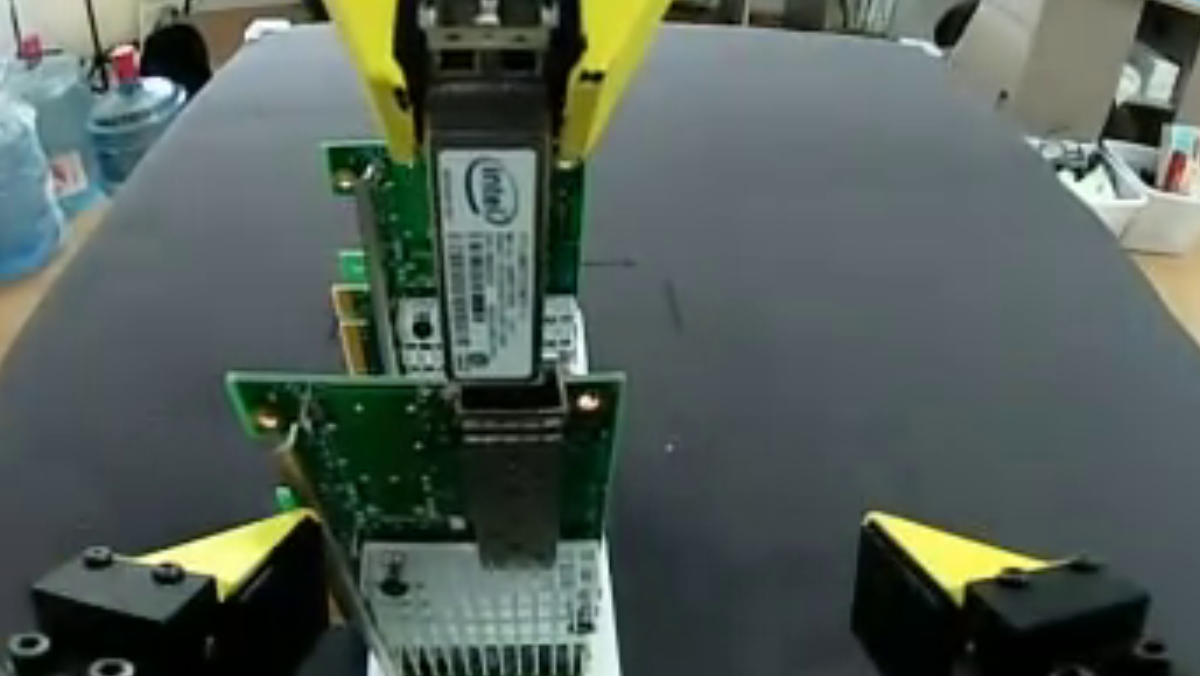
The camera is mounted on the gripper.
Q: How far away does the white label at <488, 187> sit from the point where this was shot?
A: 10 centimeters.
